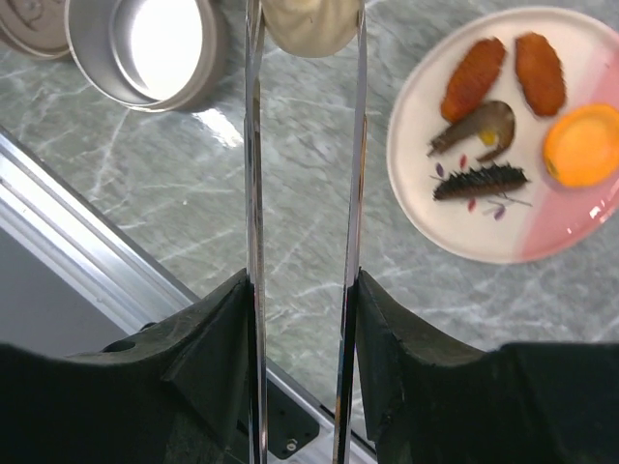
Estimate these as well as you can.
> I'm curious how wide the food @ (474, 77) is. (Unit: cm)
About 3.2 cm.
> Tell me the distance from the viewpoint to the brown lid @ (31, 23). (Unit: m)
About 0.339 m.
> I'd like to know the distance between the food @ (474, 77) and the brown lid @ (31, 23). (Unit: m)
About 0.389 m.
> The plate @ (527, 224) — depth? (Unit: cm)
About 33.9 cm.
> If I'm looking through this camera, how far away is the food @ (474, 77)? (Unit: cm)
About 29.9 cm.
